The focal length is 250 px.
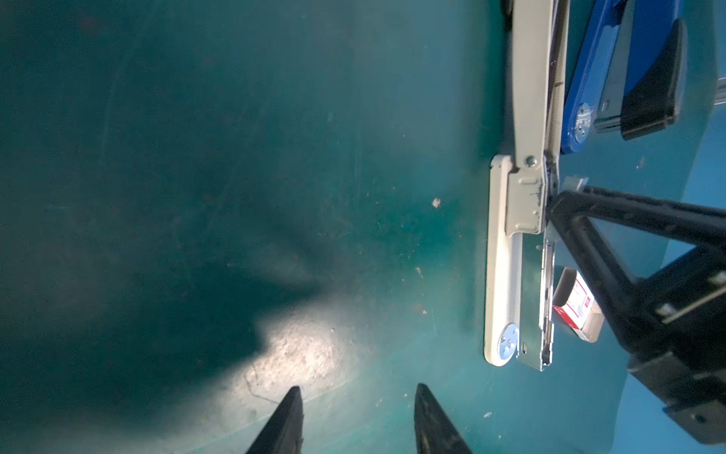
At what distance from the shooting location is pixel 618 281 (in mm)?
124

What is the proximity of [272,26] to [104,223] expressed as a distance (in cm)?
8.3

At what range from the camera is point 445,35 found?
0.13 meters

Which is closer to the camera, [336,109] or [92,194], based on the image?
[92,194]

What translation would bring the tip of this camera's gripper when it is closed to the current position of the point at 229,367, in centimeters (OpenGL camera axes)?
(-5.2, 0.6, -1.0)

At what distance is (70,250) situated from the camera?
0.07 m

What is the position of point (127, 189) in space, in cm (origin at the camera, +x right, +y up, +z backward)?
(-7.2, 1.7, -7.9)

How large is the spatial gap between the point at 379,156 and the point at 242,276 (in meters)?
0.08

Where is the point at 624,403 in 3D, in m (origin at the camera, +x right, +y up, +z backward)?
(0.508, -0.273, -0.482)

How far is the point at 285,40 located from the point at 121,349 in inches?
4.59

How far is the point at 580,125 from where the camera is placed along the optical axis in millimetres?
203

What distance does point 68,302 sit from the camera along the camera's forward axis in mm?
76

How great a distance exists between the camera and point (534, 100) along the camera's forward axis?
0.466ft

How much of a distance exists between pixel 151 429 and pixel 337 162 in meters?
0.12

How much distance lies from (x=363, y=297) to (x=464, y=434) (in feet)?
0.53

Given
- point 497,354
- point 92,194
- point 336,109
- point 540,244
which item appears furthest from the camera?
point 497,354

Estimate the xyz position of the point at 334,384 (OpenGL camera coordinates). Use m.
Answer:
(-0.012, -0.066, -0.133)

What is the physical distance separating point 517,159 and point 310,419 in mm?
180

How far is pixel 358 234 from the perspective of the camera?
0.411ft

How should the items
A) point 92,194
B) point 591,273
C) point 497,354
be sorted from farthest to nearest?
point 497,354 > point 591,273 > point 92,194

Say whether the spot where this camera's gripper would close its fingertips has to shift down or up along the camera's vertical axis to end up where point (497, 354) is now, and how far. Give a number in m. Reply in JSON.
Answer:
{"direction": "down", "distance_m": 0.025}

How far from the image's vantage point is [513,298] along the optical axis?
0.605ft

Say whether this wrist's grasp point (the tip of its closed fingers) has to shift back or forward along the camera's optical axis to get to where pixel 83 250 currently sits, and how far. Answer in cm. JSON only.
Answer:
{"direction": "back", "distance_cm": 1.8}

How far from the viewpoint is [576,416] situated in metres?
0.36

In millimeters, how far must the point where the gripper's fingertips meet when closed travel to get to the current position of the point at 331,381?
41

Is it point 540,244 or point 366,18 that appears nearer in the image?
point 366,18

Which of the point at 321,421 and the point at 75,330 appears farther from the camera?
the point at 321,421
